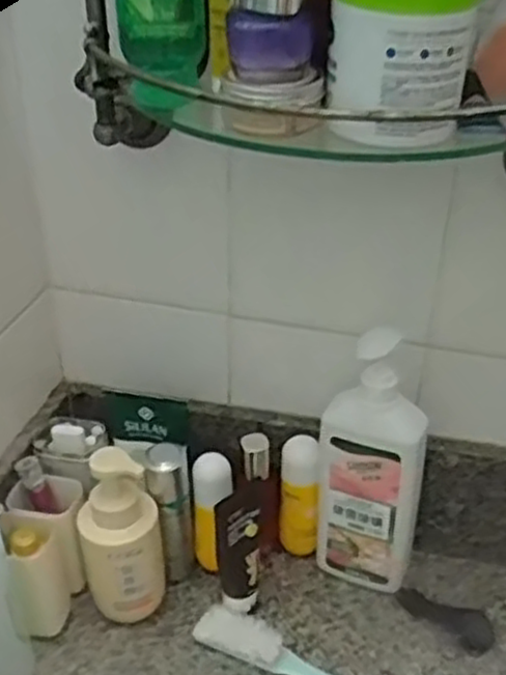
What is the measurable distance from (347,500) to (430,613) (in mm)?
145

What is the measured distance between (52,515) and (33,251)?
0.260 meters

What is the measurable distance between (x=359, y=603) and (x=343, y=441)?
0.196m

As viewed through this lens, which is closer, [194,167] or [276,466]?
[194,167]

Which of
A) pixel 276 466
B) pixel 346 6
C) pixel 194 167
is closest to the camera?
pixel 346 6

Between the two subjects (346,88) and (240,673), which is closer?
(346,88)

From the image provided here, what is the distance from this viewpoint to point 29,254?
0.781 metres

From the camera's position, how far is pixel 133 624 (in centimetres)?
79.4

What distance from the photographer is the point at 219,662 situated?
762 millimetres

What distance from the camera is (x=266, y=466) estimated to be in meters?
0.802

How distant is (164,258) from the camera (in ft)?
2.575

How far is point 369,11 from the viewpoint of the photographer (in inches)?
18.77

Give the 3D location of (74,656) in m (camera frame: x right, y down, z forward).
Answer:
(-0.175, 0.312, 0.761)

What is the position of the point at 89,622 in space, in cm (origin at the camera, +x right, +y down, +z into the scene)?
(-16.6, 29.0, 79.3)

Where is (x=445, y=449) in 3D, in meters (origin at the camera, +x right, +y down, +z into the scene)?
(0.198, 0.115, 0.800)

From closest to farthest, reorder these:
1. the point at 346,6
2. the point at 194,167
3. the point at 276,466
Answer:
the point at 346,6 → the point at 194,167 → the point at 276,466

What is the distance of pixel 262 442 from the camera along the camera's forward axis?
0.795m

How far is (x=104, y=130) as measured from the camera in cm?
65.3

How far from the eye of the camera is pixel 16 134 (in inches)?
29.11

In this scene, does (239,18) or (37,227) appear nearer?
(239,18)

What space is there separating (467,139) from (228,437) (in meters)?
0.440

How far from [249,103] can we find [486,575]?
57.7cm

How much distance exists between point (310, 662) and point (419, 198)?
17.84 inches
